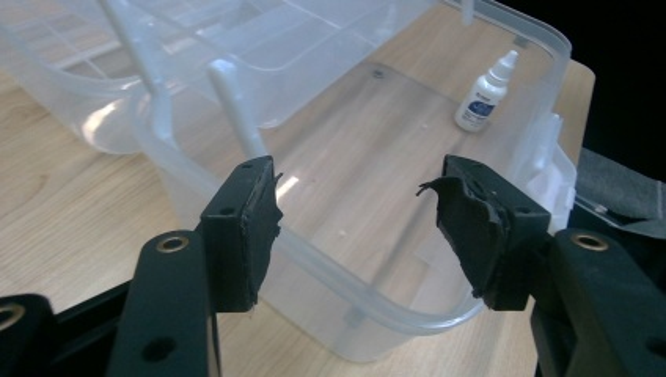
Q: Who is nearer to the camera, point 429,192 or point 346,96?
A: point 429,192
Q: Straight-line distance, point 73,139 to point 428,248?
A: 29.2 centimeters
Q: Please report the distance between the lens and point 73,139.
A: 26.6 centimeters
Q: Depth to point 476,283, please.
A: 9.0 centimeters
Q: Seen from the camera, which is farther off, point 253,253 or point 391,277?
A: point 391,277
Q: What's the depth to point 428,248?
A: 26.4 centimeters
